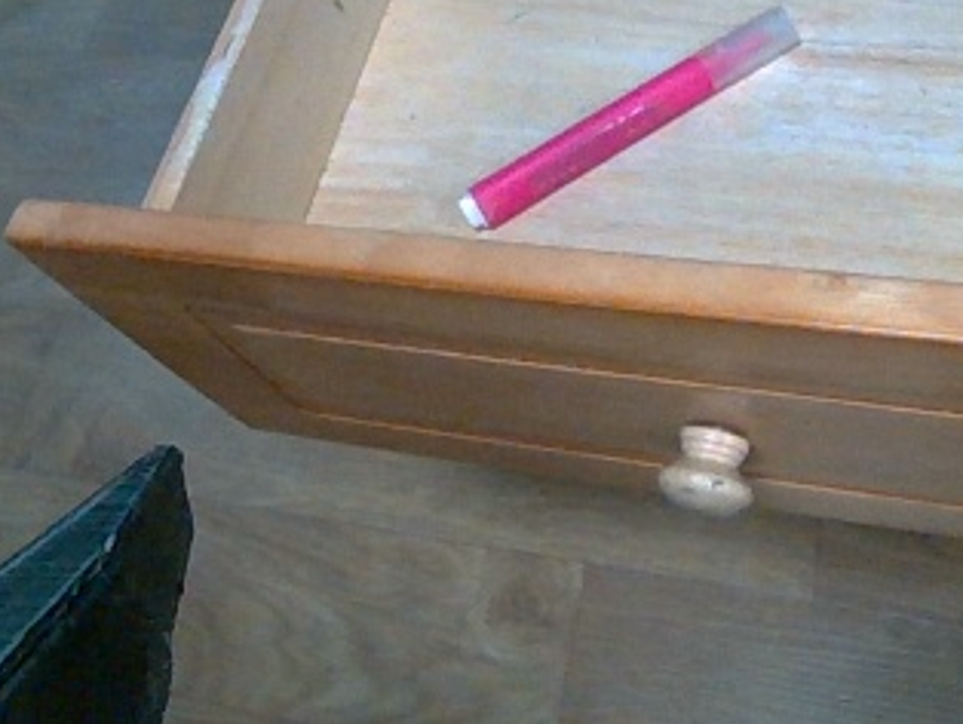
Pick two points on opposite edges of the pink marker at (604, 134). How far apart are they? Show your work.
Real size ~ 12.8 cm
Edge pixels: (463, 221), (791, 21)
Size in pixels = sqrt((791 - 463)**2 + (221 - 21)**2) = 384 px
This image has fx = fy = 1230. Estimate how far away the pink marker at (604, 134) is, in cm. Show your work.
Distance from the camera = focal length * real size / size in pixels = 1230 * 12.8 / 384 = 41.0 cm
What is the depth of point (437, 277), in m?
0.281
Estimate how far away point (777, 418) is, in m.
0.302
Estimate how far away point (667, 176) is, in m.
0.404
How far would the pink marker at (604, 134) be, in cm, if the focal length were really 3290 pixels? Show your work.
Distance from the camera = focal length * real size / size in pixels = 3290 * 12.8 / 384 = 109.7 cm
